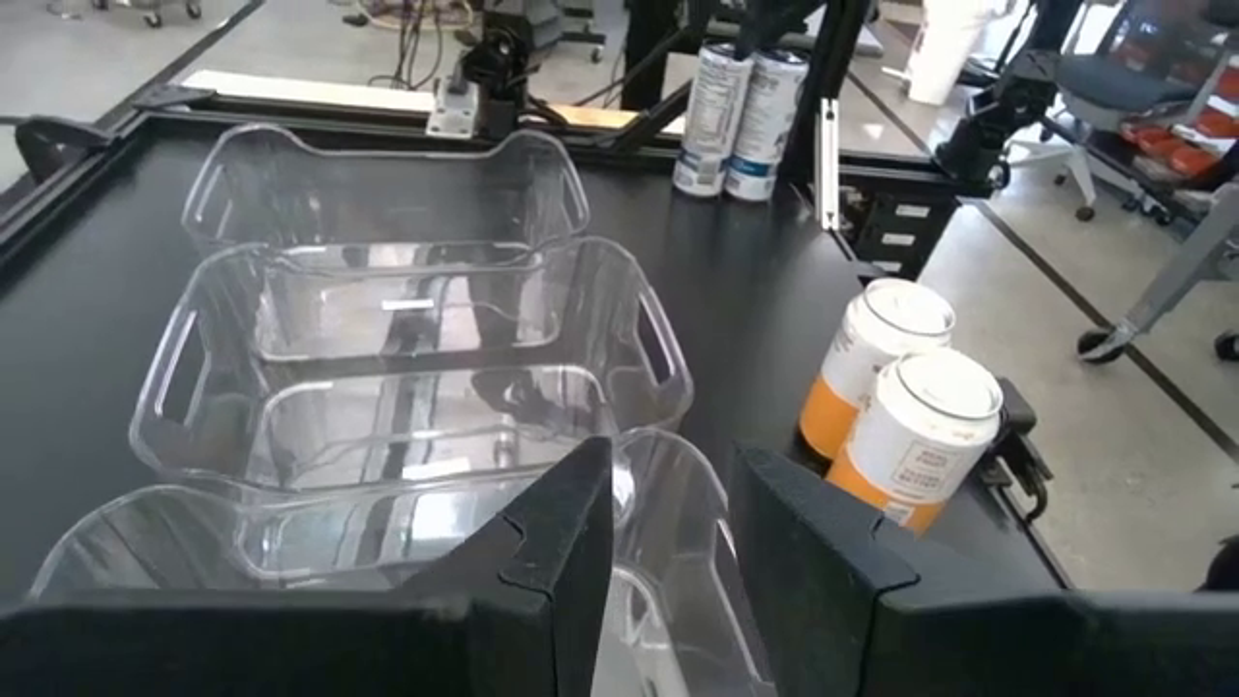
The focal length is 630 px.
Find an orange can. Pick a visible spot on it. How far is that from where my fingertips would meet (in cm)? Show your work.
Where the fingertips would meet: pixel (683, 464), depth ≈ 11.0 cm
Orange can: pixel (897, 318), depth ≈ 36.5 cm
Ahead = object depth - fingertip depth = 36.5 - 11.0 = 25.5 cm
Right of the fingertips ≈ 14.9 cm
Down from the fingertips ≈ -4.0 cm
Straight-line distance = sqrt(ahead^2 + right^2 + down^2) = sqrt(25.5^2 + 14.9^2 + (-4.0)^2) = 29.8 cm
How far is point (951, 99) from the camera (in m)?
3.843
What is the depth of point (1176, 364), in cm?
208.5
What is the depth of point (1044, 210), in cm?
290.9
